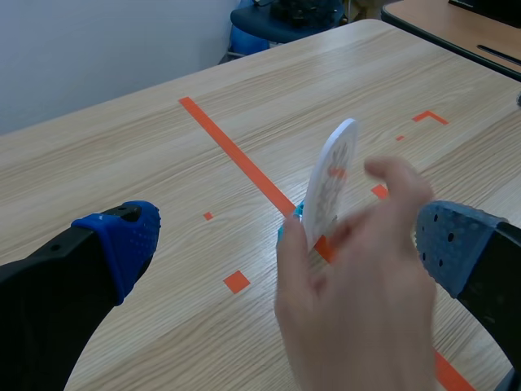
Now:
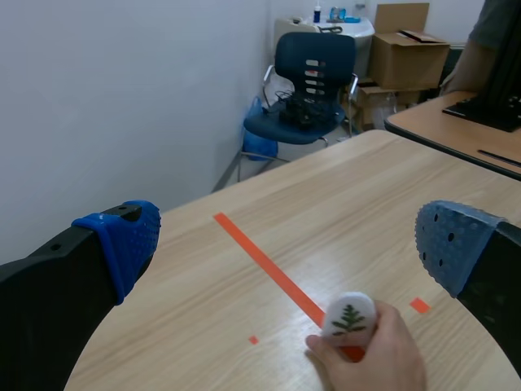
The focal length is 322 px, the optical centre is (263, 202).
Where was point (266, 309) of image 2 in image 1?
[225, 189]
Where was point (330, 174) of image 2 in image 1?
[310, 63]
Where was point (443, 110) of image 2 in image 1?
[450, 0]
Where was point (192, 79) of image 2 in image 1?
out of view
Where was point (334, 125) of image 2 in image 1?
[331, 23]
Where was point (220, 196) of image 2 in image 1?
[188, 80]
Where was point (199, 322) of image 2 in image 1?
[155, 199]
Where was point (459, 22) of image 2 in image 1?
out of view
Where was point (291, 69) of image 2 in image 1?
out of view
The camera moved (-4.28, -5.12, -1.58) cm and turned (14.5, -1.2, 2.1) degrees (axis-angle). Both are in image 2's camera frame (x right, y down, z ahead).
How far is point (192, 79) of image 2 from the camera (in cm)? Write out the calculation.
Same point in image 1: out of view, so can't triangulate
Depth: about 130.5 cm
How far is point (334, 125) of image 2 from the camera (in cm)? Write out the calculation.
Same point in image 1: (331, 23)
Lens distortion: small
With the camera's turn undone = (331, 23) rotated by (-14.5, 1.2, -2.1) degrees = (326, 116)
Parallax in y = 116 - 125 = -9 px, too small to triangulate
Depth: about 165.1 cm
